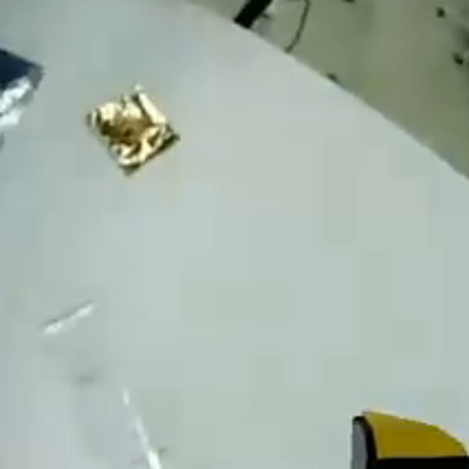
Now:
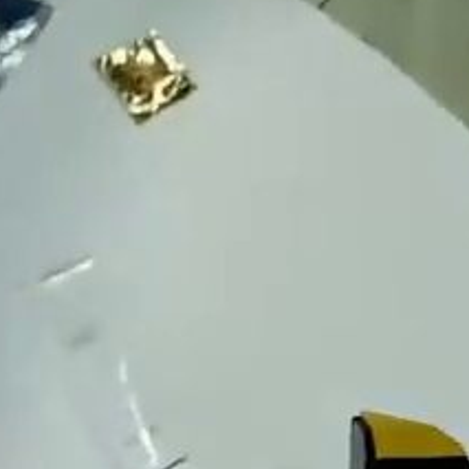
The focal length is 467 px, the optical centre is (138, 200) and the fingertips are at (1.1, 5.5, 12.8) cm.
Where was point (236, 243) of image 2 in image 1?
[225, 278]
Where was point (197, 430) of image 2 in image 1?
[203, 450]
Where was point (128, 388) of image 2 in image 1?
[132, 411]
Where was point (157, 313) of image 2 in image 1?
[156, 347]
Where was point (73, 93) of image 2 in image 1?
[67, 148]
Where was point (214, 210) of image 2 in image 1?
[203, 249]
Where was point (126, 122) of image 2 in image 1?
[117, 173]
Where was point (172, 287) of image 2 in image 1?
[169, 322]
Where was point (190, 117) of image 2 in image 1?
[178, 165]
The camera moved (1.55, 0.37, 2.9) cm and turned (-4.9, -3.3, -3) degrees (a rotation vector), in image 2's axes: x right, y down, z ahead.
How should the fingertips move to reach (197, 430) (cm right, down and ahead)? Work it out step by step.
In image 1: (203, 450)
Lens distortion: too large to triangulate
Estimated depth ≈ 31.9 cm
Right of the camera ≈ 4.4 cm
Down from the camera ≈ 17.3 cm
From the fingertips = (right, down, depth) - fingertips = (4.4, 17.3, 31.9) - (1.1, 5.5, 12.8) = (3.3, 11.8, 19.1) cm
Between the fingers? no
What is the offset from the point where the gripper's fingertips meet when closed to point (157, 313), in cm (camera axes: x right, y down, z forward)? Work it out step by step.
In image 1: (156, 347)
Lens distortion: small
Without the rotation = (156, 347) rotated by (4.9, 3.3, 3) degrees = (176, 306)
Shift in x = 176 - 157 = 19 px
Pixels from centre = 176 - 138 = 38 px
Depth = (focal length × move right - pixels from centre × move ahead) / shift = (467 × 1.55 - 38 × 2.9) / 19 = (723.85 - 110.2) / 19 = 613.65 / 19 = 32.3 cm
Right of the camera ≈ 1.3 cm
Down from the camera ≈ 8.0 cm
From the fingertips = (right, down, depth) - fingertips = (1.3, 8.0, 32.3) - (1.1, 5.5, 12.8) = (0.2, 2.5, 19.5) cm
Between the fingers? no
